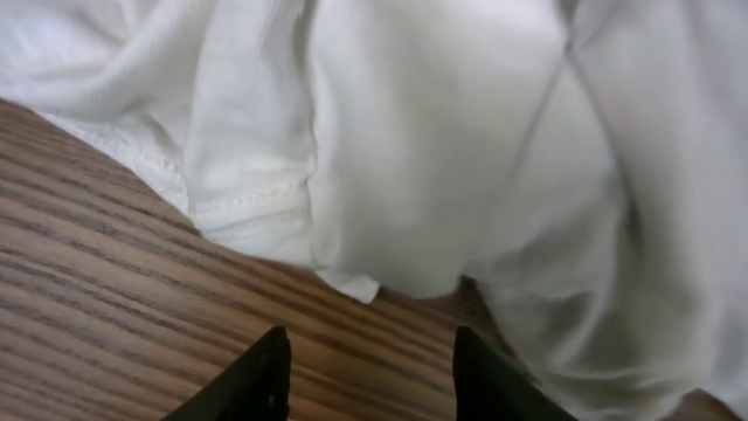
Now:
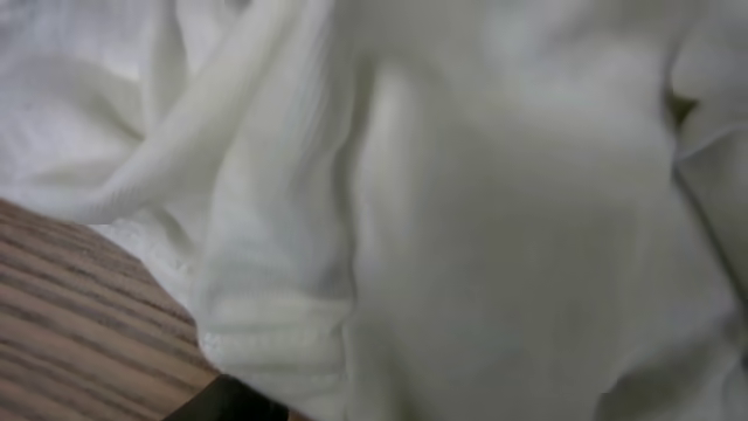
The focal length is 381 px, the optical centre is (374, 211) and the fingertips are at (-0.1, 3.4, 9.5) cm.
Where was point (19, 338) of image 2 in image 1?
[19, 246]
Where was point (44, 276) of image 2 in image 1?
[38, 187]
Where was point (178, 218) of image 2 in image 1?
[162, 123]
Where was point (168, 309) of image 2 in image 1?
[159, 215]
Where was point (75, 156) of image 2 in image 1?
[66, 61]
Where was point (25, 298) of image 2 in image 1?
[21, 209]
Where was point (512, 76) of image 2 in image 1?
out of view
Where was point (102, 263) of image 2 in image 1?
[93, 174]
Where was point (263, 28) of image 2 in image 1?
out of view
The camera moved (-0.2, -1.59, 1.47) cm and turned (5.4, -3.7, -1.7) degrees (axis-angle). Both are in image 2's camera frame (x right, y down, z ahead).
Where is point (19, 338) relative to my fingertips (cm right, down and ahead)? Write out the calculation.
Same point in image 1: (19, 246)
Lens distortion: small
Without the rotation = (19, 246) rotated by (-5.4, 3.7, 1.7) degrees = (57, 270)
Shift in y = 270 - 338 = -68 px
Pixels from centre = 270 - 211 = 59 px
Depth = (focal length * move down - pixels from centre * move ahead) / shift = (381 * (-1.59) - 59 * 1.47) / (-68) = (-605.79 - 86.73) / (-68) = -692.52 / (-68) = 10.2 cm
Right of the camera = (x - centre x) * depth / focal length = (19 - 374) * 10.2 / 381 = -9.5 cm
Down from the camera = (y - centre y) * depth / focal length = (338 - 211) * 10.2 / 381 = 3.4 cm
Offset = (right, down, depth) - fingertips = (-9.5, 3.4, 10.2) - (-0.1, 3.4, 9.5) = (-9.4, 0.0, 0.7) cm
Between the fingers? no
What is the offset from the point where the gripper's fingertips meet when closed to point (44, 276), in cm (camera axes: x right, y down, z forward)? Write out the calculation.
Same point in image 1: (38, 187)
Lens distortion: small
Without the rotation = (38, 187) rotated by (-5.4, 3.7, 1.7) degrees = (80, 214)
Shift in y = 214 - 276 = -62 px
Pixels from centre = 214 - 211 = 3 px
Depth = (focal length * move down - pixels from centre * move ahead) / shift = (381 * (-1.59) - 3 * 1.47) / (-62) = (-605.79 - 4.41) / (-62) = -610.2 / (-62) = 9.8 cm
Right of the camera = (x - centre x) * depth / focal length = (44 - 374) * 9.8 / 381 = -8.5 cm
Down from the camera = (y - centre y) * depth / focal length = (276 - 211) * 9.8 / 381 = 1.7 cm
Offset = (right, down, depth) - fingertips = (-8.5, 1.7, 9.8) - (-0.1, 3.4, 9.5) = (-8.4, -1.7, 0.3) cm
Between the fingers? no
